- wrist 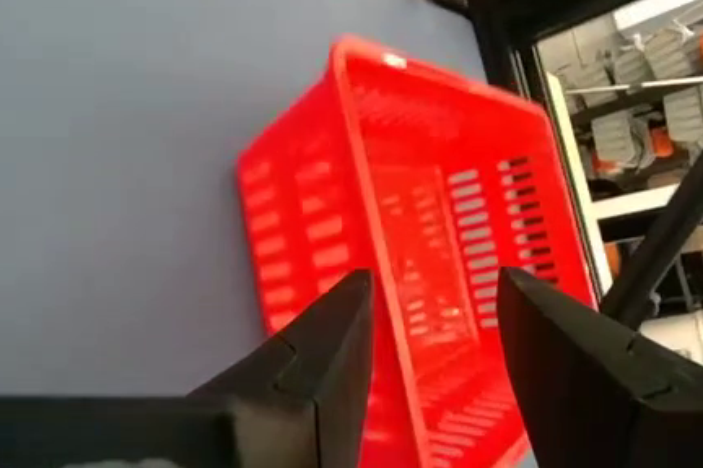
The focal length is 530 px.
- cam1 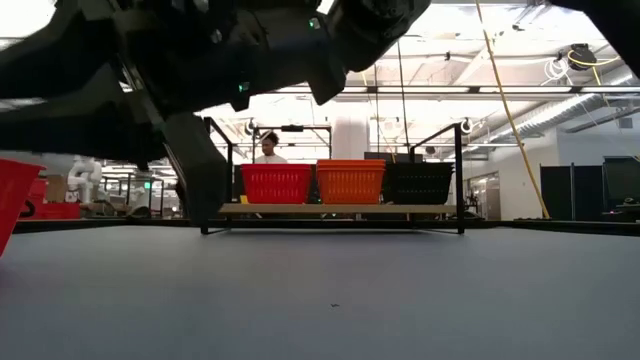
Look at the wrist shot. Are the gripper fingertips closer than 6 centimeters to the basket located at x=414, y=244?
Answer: No
